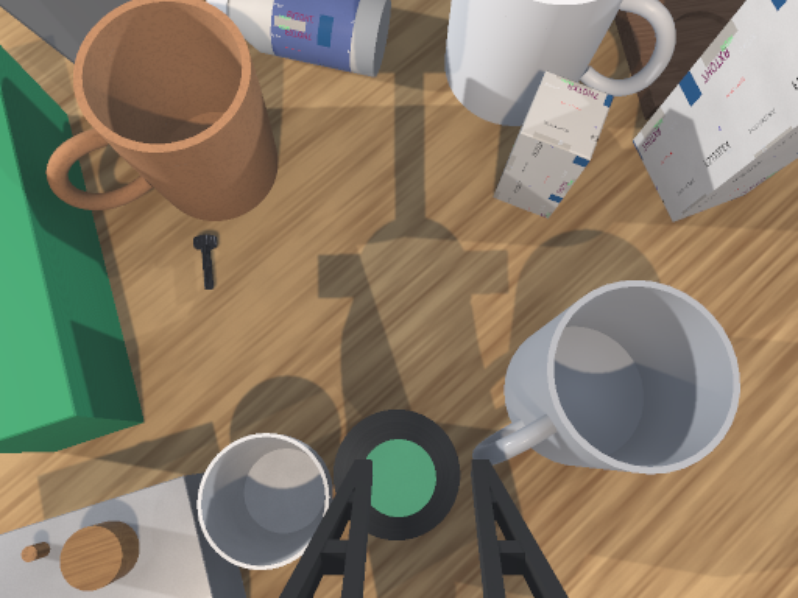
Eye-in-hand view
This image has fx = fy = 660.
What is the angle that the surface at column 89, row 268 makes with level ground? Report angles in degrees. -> About 90 deg.
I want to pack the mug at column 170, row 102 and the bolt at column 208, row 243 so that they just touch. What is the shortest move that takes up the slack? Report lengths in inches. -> About 0.5 inches.
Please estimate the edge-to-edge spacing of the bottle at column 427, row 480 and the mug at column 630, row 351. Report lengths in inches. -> About 0.4 inches.
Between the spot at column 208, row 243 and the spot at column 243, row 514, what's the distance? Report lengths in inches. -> About 6.3 inches.
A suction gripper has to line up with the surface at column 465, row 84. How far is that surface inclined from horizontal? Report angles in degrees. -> About 89 deg.
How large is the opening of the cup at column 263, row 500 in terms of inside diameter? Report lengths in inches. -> About 2.3 inches.
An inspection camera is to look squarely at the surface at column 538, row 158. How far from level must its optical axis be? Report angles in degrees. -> About 0 deg.
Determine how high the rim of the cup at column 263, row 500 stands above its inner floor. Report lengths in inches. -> About 2.7 inches.
